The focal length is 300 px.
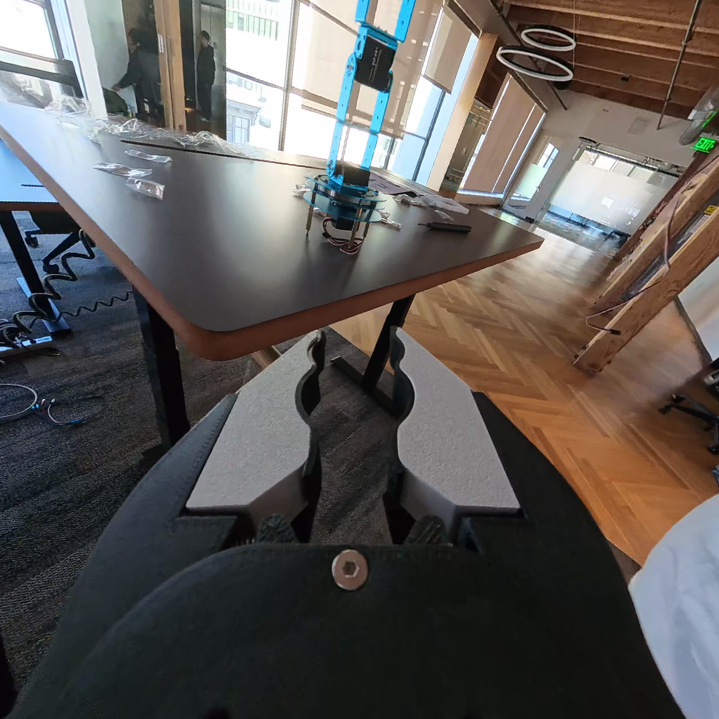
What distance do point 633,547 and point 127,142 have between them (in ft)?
7.744

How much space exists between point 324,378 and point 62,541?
3.889 feet

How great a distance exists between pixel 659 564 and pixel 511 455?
31.0 centimetres

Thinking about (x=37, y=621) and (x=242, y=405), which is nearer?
(x=242, y=405)

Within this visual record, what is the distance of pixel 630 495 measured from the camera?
5.608 ft

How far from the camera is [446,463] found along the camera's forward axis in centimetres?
7.2

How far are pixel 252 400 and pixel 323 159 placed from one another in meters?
1.206

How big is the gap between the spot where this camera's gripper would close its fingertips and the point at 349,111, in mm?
5713

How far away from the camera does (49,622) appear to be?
2.582ft

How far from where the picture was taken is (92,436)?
116.8 centimetres

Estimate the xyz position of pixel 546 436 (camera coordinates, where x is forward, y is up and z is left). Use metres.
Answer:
(1.908, -0.487, -1.181)

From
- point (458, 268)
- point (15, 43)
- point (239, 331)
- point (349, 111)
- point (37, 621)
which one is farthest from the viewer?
point (349, 111)

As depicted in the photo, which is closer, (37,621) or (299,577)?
(299,577)

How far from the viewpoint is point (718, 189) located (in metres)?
3.309

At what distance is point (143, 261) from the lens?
0.285 meters

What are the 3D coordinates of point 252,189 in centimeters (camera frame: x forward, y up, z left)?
(55.8, 31.5, 19.8)

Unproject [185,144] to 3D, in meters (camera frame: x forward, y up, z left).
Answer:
(0.671, 0.478, 0.386)

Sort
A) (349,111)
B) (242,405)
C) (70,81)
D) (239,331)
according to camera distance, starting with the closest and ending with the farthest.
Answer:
(242,405)
(239,331)
(70,81)
(349,111)

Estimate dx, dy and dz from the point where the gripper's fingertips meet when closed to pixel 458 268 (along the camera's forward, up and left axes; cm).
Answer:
(41.1, 15.5, -18.6)

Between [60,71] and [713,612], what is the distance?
9.971ft

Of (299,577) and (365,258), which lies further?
(365,258)

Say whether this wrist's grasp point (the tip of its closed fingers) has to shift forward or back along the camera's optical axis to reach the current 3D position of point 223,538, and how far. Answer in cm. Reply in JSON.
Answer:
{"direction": "back", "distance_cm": 9.4}

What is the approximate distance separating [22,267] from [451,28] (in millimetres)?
6551

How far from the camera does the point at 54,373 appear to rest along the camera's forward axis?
1322 mm

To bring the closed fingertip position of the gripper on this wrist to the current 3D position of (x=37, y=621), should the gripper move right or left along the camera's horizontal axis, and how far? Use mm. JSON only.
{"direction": "left", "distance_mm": 833}

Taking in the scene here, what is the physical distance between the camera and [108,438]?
118.1 cm

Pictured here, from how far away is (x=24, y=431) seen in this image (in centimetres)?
111.6
